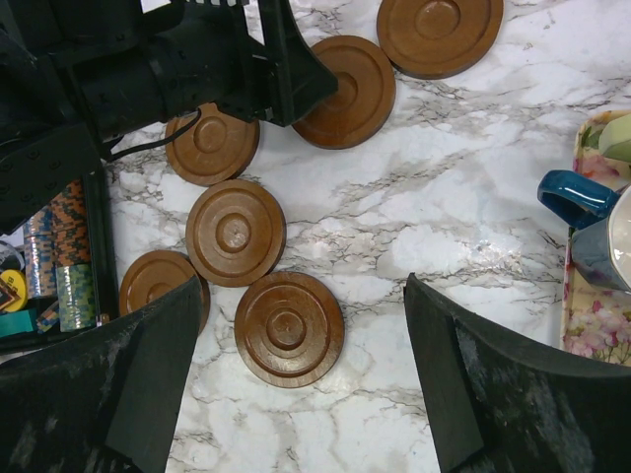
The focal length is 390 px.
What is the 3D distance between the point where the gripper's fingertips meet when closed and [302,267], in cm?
22.8

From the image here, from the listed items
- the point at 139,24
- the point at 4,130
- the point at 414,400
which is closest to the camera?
the point at 4,130

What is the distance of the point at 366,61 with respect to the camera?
36.4cm

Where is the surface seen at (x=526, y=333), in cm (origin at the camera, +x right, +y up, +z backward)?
(17.2, -7.8, -31.7)

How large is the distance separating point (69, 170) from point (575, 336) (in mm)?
374

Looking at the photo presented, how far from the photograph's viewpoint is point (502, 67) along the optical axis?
0.338m

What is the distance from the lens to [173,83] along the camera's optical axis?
0.244 metres

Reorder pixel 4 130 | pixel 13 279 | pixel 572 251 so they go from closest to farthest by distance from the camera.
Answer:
pixel 4 130 → pixel 572 251 → pixel 13 279

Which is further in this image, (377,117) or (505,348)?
(377,117)

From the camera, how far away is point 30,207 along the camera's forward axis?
0.214 metres

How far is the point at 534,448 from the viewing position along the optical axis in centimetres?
6.4

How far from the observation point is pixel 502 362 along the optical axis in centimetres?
7.3

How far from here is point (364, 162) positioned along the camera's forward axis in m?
0.367

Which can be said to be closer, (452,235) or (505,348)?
(505,348)

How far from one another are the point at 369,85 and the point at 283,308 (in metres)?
0.226

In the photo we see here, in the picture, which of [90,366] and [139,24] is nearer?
[90,366]

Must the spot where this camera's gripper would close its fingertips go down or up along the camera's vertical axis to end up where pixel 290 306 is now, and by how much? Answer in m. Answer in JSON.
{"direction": "down", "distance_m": 0.045}

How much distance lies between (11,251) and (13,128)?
352 millimetres

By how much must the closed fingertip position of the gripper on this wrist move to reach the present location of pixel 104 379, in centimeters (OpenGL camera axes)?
(-4.0, -1.0, 6.7)

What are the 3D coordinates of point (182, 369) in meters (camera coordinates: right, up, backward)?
(-0.045, -0.043, -0.128)

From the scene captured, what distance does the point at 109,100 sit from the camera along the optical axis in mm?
225

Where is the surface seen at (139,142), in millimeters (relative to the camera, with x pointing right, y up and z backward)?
(-207, 112, -446)

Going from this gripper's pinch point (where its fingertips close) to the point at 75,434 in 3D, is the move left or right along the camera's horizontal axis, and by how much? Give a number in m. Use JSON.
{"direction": "left", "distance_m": 0.040}

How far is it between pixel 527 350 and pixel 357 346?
0.287 m

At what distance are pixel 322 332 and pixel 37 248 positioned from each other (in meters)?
0.328

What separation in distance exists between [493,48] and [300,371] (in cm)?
34.2

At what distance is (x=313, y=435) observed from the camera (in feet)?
1.189
